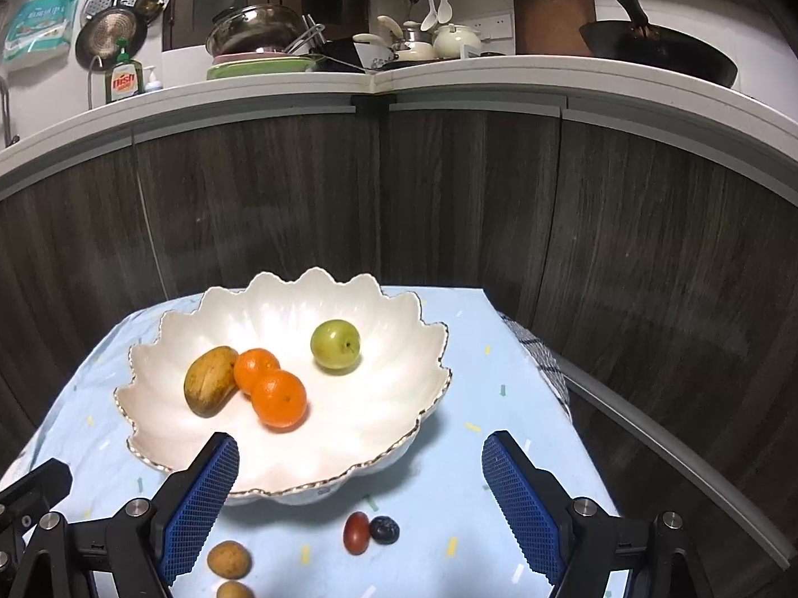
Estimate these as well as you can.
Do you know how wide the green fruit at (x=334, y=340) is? around 47 millimetres
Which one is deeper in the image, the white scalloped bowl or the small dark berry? the white scalloped bowl
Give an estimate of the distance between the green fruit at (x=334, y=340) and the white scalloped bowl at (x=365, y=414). around 74 millimetres
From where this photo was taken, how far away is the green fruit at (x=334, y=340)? around 321 millimetres
